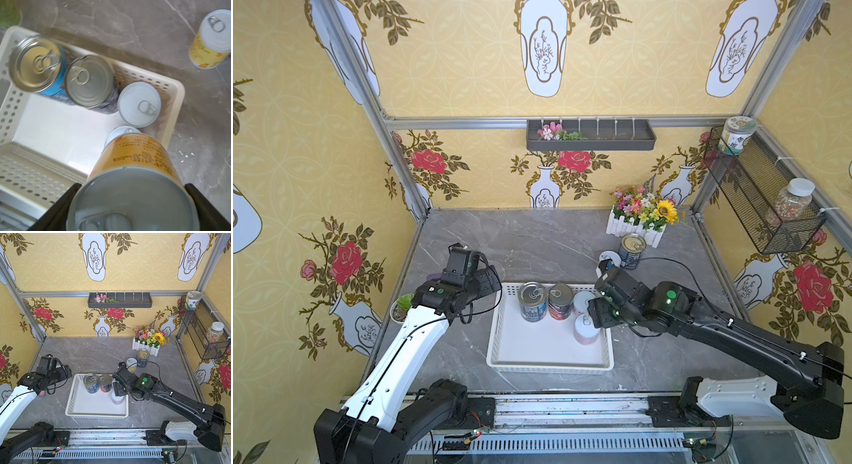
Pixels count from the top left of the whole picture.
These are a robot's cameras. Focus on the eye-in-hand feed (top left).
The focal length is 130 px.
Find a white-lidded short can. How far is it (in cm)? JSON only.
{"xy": [139, 104], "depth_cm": 23.0}
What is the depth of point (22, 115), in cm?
30.9
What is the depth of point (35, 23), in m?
0.336
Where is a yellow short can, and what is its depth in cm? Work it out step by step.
Position in the image: (216, 38)
Opposite edges: (201, 22), (229, 54)
Apparent size = √((229 - 201)² + (54 - 22)²) = 43 px
Physical size ≈ 7.3 cm
Distance = focal length · physical size / apparent size = 130 · 7.3 / 43 = 22.1 cm
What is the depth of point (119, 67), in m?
0.225
